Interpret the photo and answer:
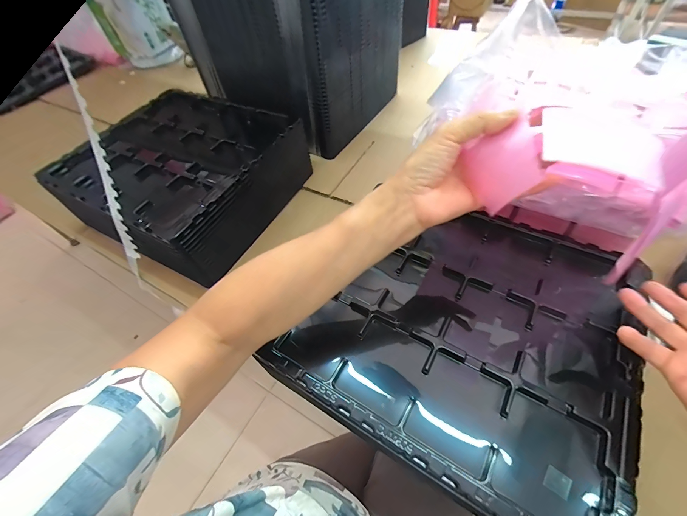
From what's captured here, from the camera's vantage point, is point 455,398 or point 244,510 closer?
point 244,510

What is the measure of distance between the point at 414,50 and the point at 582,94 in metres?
0.638

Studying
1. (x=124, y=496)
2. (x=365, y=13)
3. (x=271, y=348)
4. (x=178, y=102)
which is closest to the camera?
(x=124, y=496)

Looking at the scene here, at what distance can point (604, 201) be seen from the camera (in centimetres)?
36.6

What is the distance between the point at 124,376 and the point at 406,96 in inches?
33.00

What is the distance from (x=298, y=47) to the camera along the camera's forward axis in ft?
1.708

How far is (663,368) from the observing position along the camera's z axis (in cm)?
26.4

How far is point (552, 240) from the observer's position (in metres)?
0.405

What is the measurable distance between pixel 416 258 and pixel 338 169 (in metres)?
0.314

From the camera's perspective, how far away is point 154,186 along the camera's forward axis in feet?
1.698

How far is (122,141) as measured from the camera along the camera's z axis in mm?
621

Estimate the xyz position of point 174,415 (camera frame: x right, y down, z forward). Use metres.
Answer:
(-0.128, 0.119, 0.229)

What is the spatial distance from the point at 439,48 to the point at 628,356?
1.017 m

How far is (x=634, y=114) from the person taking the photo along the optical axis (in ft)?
1.429

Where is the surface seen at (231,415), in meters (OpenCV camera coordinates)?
(-0.367, 0.516, 0.991)

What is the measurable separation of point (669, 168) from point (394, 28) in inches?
24.57

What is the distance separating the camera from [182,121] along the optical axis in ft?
2.059

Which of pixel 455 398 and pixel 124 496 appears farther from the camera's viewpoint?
pixel 455 398

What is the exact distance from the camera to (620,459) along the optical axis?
264 millimetres

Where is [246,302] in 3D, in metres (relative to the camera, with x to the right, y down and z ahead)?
(-0.087, 0.040, 0.270)

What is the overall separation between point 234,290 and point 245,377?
85.8 cm

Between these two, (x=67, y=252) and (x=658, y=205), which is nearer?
(x=658, y=205)

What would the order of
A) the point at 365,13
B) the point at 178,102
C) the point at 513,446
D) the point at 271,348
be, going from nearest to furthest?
1. the point at 271,348
2. the point at 513,446
3. the point at 365,13
4. the point at 178,102
